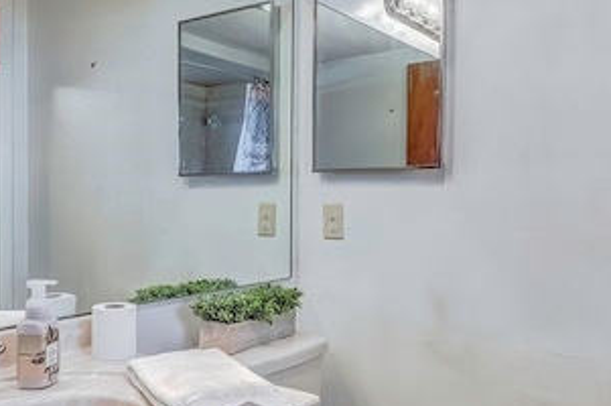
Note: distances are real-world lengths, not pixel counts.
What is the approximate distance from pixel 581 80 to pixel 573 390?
2.37 feet

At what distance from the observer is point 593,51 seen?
1412mm

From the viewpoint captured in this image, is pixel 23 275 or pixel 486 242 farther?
pixel 486 242

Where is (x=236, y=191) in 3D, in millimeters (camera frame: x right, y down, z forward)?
(-208, -31, 1711)

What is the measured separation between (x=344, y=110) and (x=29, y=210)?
0.92 metres

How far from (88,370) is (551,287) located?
107 centimetres

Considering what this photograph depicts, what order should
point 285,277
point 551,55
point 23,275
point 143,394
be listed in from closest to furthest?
point 143,394, point 23,275, point 551,55, point 285,277

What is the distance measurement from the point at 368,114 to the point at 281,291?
0.55m

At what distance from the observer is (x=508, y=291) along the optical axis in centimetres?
150

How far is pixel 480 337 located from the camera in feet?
5.03

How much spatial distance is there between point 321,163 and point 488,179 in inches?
18.6

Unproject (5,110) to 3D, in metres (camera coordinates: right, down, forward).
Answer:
(-0.59, -0.18, 1.10)

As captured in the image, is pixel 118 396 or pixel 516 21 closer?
pixel 118 396

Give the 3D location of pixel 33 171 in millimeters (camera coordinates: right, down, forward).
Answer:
(-550, -63, 1139)

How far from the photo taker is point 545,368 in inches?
57.5

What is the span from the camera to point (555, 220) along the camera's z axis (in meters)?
1.44

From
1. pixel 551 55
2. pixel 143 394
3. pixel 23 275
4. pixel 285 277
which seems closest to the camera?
pixel 143 394

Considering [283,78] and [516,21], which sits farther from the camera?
[283,78]

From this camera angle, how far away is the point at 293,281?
1.81 metres

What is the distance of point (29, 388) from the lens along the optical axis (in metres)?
0.95

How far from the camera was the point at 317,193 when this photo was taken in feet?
5.86

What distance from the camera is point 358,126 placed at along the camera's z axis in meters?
1.69

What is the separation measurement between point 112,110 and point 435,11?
86 cm
